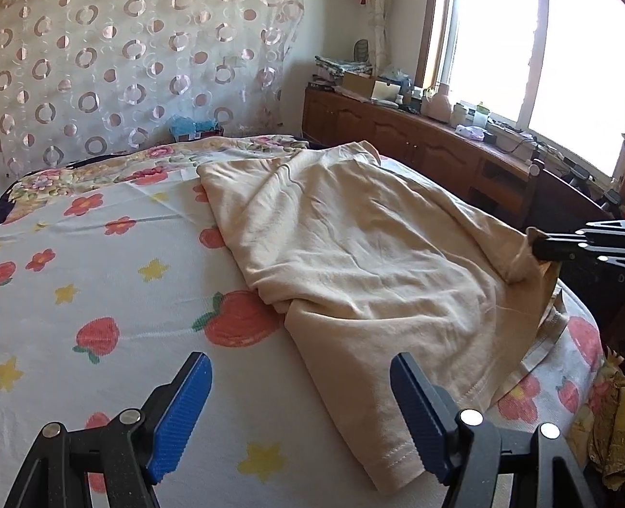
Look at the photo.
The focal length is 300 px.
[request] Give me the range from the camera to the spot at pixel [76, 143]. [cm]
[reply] It's roughly 131.5 cm from the lens.
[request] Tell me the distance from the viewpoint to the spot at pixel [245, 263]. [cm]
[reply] Roughly 20.1 cm.
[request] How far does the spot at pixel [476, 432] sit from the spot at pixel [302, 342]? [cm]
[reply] Around 10.6 cm, point to point.
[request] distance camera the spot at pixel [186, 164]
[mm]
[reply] Roughly 1022 mm.
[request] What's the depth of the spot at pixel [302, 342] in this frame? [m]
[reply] It's 0.153 m away.
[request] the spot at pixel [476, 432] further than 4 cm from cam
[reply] Yes.
